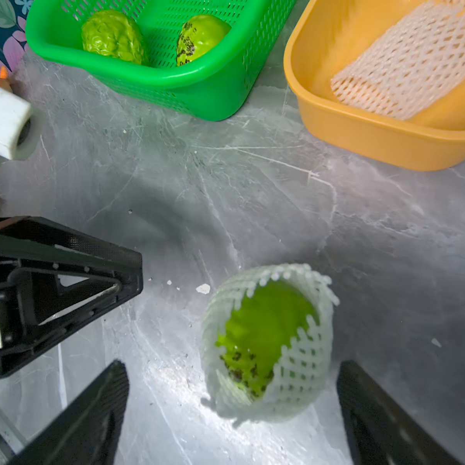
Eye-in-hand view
fingertip aim correction toward the green basket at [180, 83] ... Left 3 cm, up 9 cm.
camera depth of the green basket ... 19 cm.
